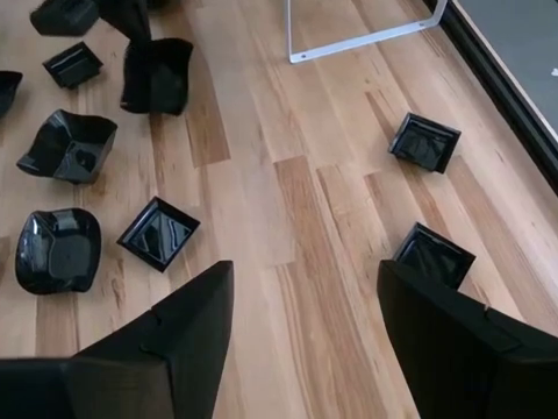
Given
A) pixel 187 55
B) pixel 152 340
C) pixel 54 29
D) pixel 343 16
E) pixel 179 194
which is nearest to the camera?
pixel 152 340

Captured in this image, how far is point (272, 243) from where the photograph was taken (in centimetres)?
38.5

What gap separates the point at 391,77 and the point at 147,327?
48.1 cm

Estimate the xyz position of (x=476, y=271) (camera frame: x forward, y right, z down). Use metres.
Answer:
(0.361, 0.189, 0.060)

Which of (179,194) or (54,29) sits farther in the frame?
(179,194)

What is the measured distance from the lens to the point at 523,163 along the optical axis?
41.1 cm

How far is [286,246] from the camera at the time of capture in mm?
383

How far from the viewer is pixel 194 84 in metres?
0.489

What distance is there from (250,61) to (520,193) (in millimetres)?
360

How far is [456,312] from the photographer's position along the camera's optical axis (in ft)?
0.235

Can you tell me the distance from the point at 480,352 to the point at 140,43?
46.8 centimetres

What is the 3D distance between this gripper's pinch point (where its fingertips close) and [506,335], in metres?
0.055

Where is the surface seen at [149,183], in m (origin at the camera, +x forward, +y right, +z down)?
(0.425, -0.147, -0.030)

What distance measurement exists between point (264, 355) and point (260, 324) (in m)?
0.028

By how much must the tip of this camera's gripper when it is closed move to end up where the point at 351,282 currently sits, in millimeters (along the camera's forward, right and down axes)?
(254, 60, 51)

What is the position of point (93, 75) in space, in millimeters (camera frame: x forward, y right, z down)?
(498, -248, -180)

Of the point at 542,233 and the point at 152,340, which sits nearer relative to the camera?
the point at 152,340

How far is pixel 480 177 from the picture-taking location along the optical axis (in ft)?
1.332

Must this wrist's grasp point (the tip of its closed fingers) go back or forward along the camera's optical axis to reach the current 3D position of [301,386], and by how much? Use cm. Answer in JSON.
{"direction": "forward", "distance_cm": 21.5}

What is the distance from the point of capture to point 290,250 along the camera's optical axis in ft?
1.249

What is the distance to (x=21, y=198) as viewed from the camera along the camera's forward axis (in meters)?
0.423

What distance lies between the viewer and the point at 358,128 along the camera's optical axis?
1.458ft

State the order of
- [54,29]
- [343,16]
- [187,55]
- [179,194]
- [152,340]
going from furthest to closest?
[343,16] → [187,55] → [179,194] → [54,29] → [152,340]

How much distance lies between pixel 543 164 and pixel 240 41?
1.324 feet

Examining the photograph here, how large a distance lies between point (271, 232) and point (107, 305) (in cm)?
17.6

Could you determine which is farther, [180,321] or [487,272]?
[487,272]

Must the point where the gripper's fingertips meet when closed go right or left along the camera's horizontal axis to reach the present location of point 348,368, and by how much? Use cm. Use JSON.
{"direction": "right", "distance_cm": 5.1}
